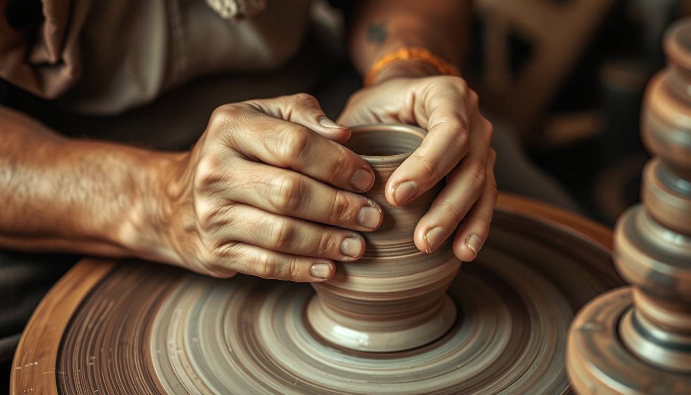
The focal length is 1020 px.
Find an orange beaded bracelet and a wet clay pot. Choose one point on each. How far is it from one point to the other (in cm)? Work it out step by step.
Orange beaded bracelet: pixel (411, 56), depth ~ 73.6 cm
Wet clay pot: pixel (387, 264), depth ~ 53.9 cm
Difference across the image ~ 14.0 cm
Depth difference = 73.6 - 53.9 = 19.7 cm
Total distance = sqrt(difference across the image**2 + depth difference**2) = sqrt(14.0**2 + 19.7**2) = 24.2 cm
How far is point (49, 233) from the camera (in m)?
0.64
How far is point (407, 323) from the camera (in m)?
0.57
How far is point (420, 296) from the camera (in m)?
0.55
